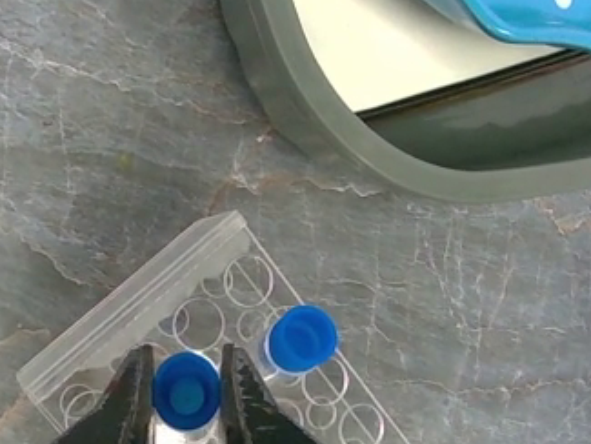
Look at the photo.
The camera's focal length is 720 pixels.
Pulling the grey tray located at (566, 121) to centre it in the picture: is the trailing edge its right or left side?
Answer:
right
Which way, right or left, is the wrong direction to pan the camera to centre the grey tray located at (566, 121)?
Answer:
left
